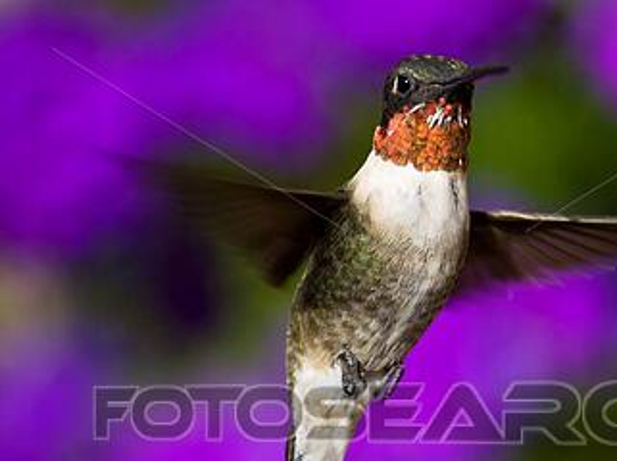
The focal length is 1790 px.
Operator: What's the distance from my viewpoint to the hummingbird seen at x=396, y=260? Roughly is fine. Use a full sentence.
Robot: The distance between the lens and the hummingbird seen at x=396, y=260 is 0.25 metres.
